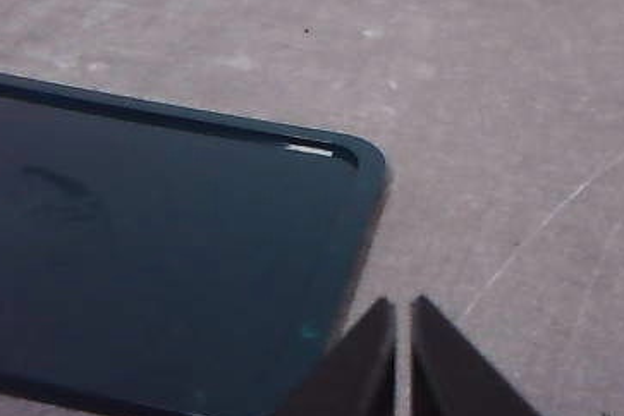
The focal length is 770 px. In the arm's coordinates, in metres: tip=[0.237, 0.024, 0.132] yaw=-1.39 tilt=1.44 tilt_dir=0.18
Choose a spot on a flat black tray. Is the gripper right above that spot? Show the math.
Flat black tray: pixel (93, 239)
Where the gripper would land: below the image
Gap right in the image ~ -0.113 m
Gap up in the image ~ 0.149 m
Image right, in the arm's axes = (cos(yaw), sin(yaw)) = (cos(-1.39), sin(-1.39)) = (0.180, -0.984)
Image up, in the arm's axes = (-sin(yaw), cos(yaw)) = (0.984, 0.180)
Move = gap right * image right + gap up * image up = -0.113 * (0.180, -0.984) + 0.149 * (0.984, 0.180) = (0.126, 0.138) m
Goal = tip + move = (0.237, 0.024) + (0.126, 0.138) = (0.363, 0.162) m
Distance to move = sqrt(0.126**2 + 0.138**2) = 0.187 m
Lined up (within 0.02 m)? 0.187 >= 0.02, so no
